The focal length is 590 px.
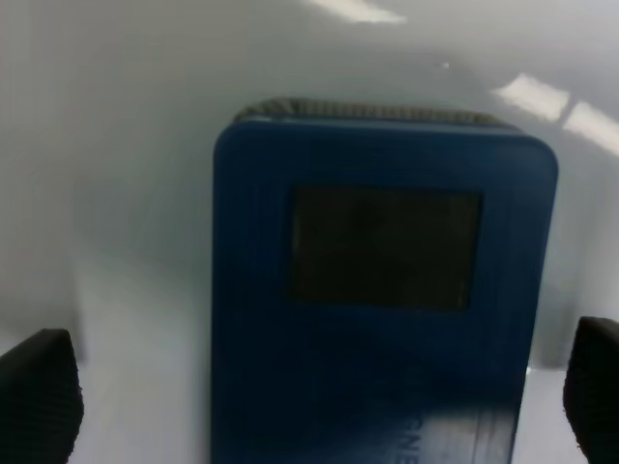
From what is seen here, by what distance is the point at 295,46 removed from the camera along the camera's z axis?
0.372ft

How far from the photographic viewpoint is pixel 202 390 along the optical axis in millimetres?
128

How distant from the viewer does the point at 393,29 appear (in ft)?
0.370

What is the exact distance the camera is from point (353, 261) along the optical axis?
96mm

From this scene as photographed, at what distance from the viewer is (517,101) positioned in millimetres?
116

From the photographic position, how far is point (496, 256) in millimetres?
96

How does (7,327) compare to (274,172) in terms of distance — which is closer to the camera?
(274,172)

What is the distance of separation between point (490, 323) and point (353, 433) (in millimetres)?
31

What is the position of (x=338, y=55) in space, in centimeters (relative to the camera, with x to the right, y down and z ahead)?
(0.5, -3.4, 11.4)

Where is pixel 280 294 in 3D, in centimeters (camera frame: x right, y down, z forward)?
(-0.5, 1.0, 9.8)

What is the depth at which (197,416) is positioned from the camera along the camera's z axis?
0.129 m

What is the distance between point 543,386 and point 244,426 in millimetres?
66

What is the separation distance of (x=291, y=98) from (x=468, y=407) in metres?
0.066

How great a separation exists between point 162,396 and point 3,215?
0.163ft

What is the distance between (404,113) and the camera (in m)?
0.114

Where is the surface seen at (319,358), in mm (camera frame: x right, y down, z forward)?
(1, 21, 100)

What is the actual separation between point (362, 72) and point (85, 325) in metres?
0.077

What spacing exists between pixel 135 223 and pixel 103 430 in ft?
0.153

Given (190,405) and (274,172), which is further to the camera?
(190,405)

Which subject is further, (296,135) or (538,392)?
(538,392)

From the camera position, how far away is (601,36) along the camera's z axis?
113mm
